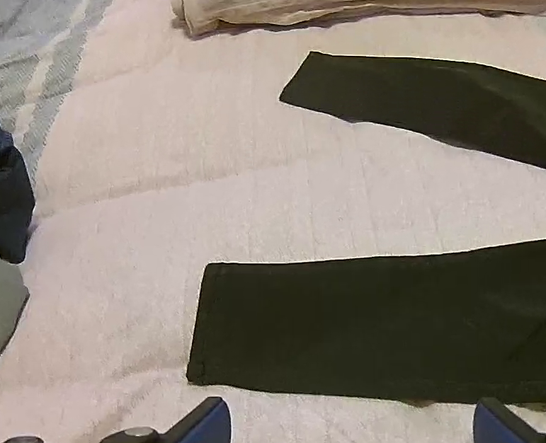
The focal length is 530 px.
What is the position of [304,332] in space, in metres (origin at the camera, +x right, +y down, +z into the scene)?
(0.030, 0.106, 0.502)

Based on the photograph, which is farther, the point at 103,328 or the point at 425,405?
the point at 103,328

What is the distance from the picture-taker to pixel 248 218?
622 mm

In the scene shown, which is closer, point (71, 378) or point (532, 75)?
point (71, 378)

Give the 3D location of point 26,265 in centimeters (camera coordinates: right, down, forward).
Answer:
(-32.1, 4.9, 63.3)

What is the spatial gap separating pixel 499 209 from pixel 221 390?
36.8cm

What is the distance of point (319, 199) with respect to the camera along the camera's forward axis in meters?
0.62

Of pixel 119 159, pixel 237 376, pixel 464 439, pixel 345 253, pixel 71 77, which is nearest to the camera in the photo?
pixel 464 439

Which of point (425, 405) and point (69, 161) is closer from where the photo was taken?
point (425, 405)

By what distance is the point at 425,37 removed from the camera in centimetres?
83.8

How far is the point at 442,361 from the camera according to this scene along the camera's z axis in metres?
0.45

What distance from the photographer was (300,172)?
0.66m

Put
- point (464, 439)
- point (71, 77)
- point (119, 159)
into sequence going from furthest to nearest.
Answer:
1. point (71, 77)
2. point (119, 159)
3. point (464, 439)

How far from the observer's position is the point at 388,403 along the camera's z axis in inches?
17.33

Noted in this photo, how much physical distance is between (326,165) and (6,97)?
0.65 m

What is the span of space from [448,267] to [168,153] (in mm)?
410

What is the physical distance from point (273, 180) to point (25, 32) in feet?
2.65

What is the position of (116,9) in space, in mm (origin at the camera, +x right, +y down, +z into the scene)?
(-353, -465, 1063)

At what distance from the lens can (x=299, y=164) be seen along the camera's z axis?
66.9cm

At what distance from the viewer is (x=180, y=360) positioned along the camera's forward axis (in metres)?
0.51

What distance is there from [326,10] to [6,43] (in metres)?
0.71

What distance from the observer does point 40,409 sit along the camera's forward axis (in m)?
0.50

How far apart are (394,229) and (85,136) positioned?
0.50m
